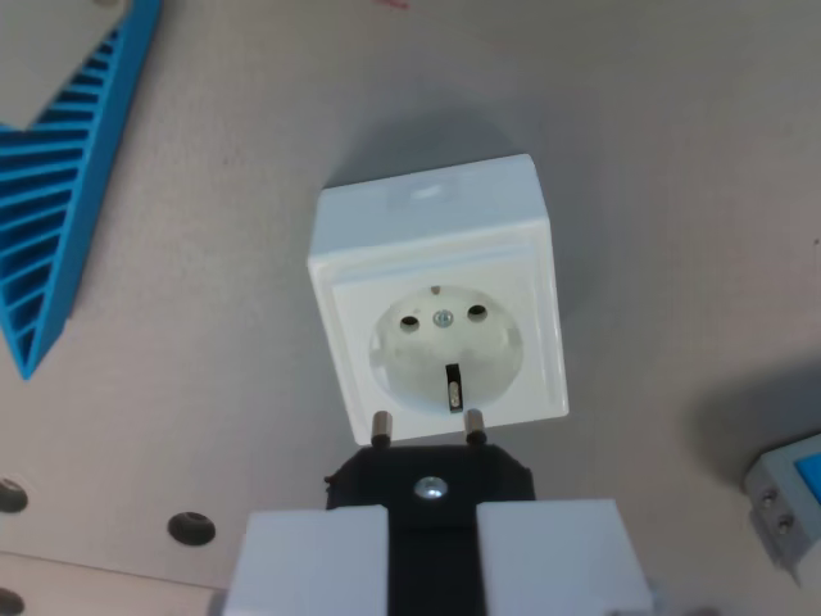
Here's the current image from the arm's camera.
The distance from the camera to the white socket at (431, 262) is 19 cm.
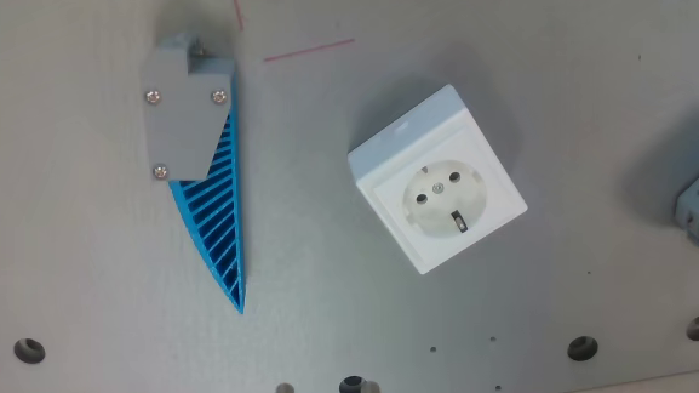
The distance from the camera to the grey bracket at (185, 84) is 33 cm.
